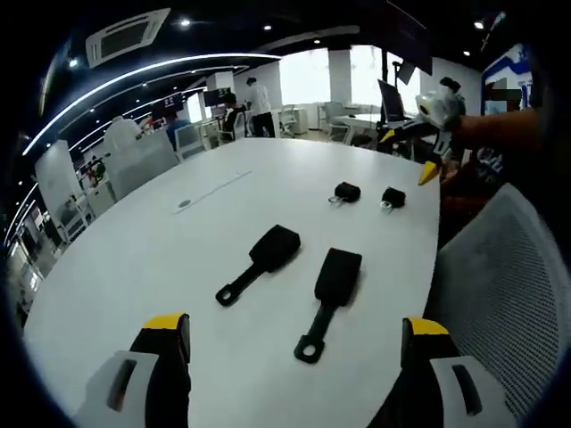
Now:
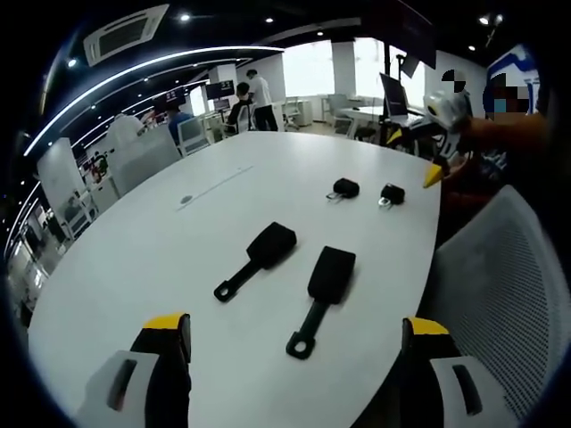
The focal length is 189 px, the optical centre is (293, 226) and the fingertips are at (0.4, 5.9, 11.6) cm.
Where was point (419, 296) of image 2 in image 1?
[425, 297]
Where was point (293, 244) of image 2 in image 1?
[297, 247]
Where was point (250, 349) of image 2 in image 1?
[254, 354]
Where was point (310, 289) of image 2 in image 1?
[316, 291]
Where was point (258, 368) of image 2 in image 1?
[263, 373]
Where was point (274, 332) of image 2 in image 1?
[279, 336]
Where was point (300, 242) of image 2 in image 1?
[303, 245]
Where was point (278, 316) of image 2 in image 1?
[283, 320]
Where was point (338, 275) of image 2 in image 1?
[345, 277]
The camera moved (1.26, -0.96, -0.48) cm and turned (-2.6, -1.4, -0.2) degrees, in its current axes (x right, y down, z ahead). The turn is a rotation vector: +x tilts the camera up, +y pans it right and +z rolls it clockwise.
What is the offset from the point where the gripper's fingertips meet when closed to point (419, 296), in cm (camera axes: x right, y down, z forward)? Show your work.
Same point in image 1: (425, 297)
Lens distortion: too large to triangulate
Depth ~ 21.1 cm
Right of the camera ~ 17.8 cm
Down from the camera ~ 9.9 cm
From the fingertips = (right, down, depth) - fingertips = (17.8, 9.9, 21.1) - (0.4, 5.9, 11.6) = (17.4, 4.0, 9.5) cm
Between the fingers? no
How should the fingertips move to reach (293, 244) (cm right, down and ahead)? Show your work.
Same point in image 1: (297, 247)
Lens distortion: small
Without the rotation = (297, 247) rotated by (2.6, 1.4, 0.2) degrees = (302, 238)
Parallax in x = 302 - 293 = 9 px, too small to triangulate
Depth ~ 30.4 cm
Right of the camera = (x - centre x) * depth / focal length = (293 - 293) * 30.4 / 189 = 0.0 cm
Down from the camera = (y - centre y) * depth / focal length = (244 - 226) * 30.4 / 189 = 2.9 cm
From the fingertips = (right, down, depth) - fingertips = (0.0, 2.9, 30.4) - (0.4, 5.9, 11.6) = (-0.4, -3.0, 18.8) cm
Between the fingers? no
